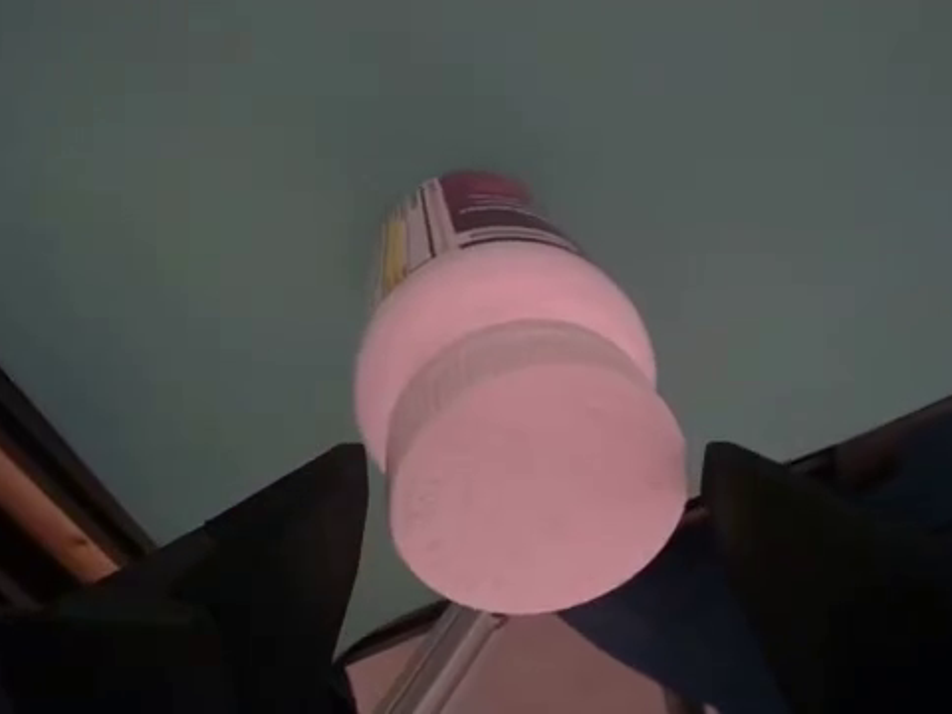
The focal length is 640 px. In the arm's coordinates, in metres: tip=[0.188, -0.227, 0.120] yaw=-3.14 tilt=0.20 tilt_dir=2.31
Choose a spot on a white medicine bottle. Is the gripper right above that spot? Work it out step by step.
White medicine bottle: at (504, 377)
Going straight down, the gripper lands at: (534, 463)
Offset right in the picture: about -0.005 m
Offset up in the picture: about 0.015 m
Picture right, in the arm's axes = (cos(yaw), sin(yaw)) = (cos(-3.14), sin(-3.14)) = (-1.000, -0.002)
Picture up, in the arm's axes = (-sin(yaw), cos(yaw)) = (0.002, -1.000)
Move = offset right * picture right + offset up * picture up = -0.005 * (-1.000, -0.002) + 0.015 * (0.002, -1.000) = (0.005, -0.015) m
New position = tip + move = (0.188, -0.227) + (0.005, -0.015) = (0.193, -0.242) m
Length of the move = sqrt(0.005^2 + (-0.015)^2) = 0.016 m
Lined up (within 0.02 m)? 0.016 < 0.02, so yes
